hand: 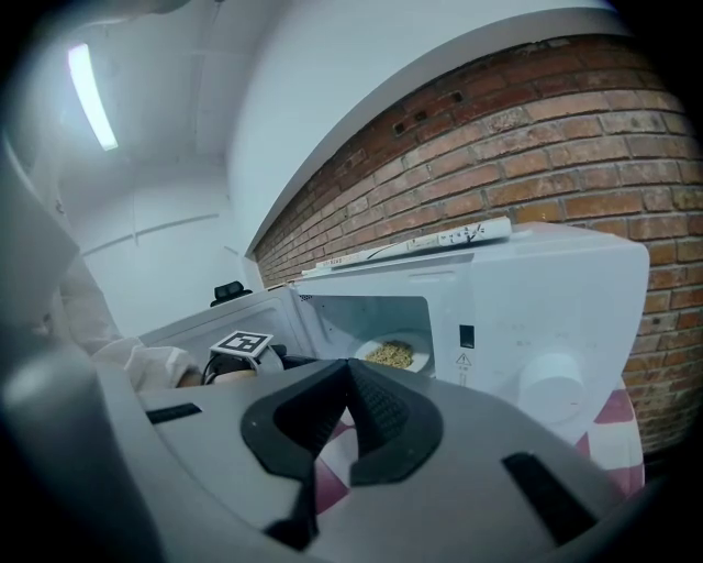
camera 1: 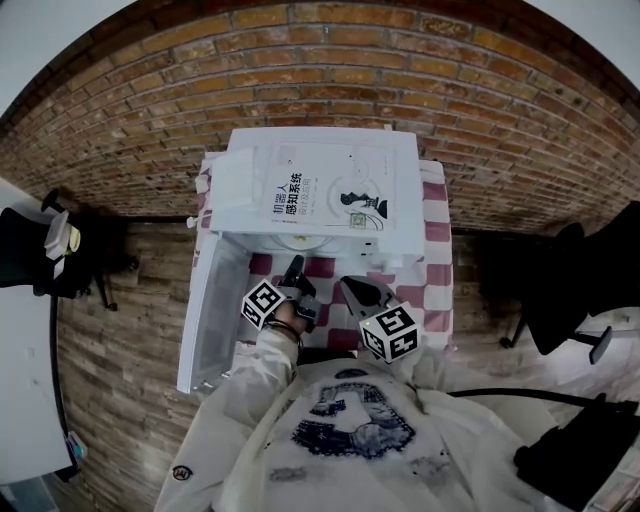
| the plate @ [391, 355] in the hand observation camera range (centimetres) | 32.7 |
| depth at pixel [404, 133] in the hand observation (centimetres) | 39.5 |
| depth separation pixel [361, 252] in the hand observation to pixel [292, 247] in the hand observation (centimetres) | 93.8 |
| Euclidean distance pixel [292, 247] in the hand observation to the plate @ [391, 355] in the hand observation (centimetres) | 102.8 |
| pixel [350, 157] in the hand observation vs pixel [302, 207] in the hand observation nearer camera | pixel [350, 157] in the hand observation |
